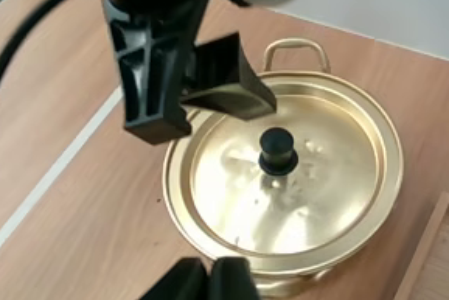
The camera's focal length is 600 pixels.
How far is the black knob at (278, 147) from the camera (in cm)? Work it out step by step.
Actual span ≈ 3.3 cm
Edges: (278, 128), (278, 174)
Apparent span = 174 - 128 = 46 px
Depth = focal length × actual span / apparent span = 600 × 3.3 / 46 = 43.0 cm
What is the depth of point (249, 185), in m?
0.416
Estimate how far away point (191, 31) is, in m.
0.250
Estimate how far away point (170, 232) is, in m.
0.485
